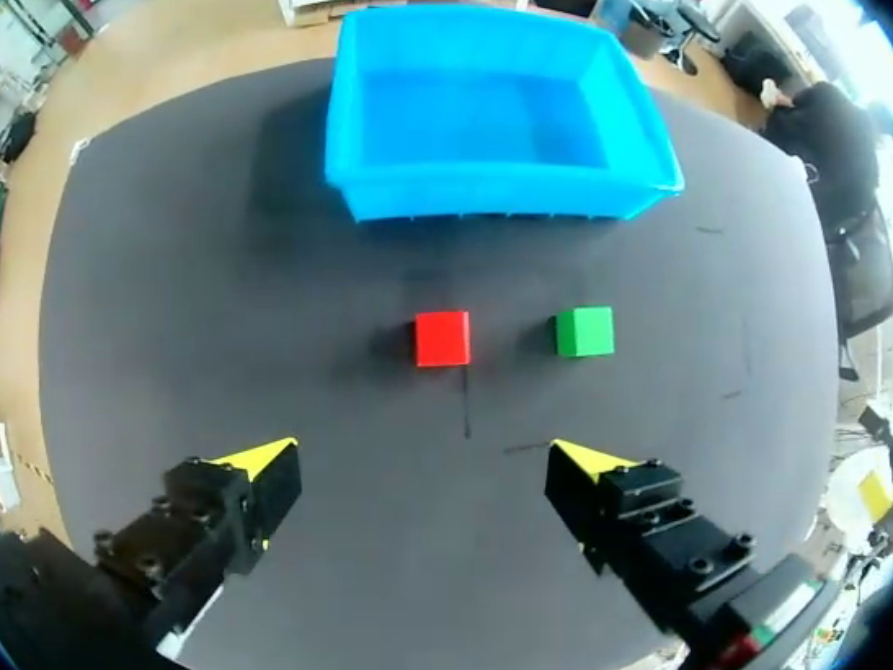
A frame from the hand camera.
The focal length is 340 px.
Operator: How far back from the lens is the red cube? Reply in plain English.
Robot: From where the picture was taken, the red cube is about 195mm away.
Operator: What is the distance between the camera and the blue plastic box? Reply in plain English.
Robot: The blue plastic box lies at roughly 191mm from the camera.
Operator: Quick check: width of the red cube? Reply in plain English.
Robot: The red cube is roughly 32mm across.
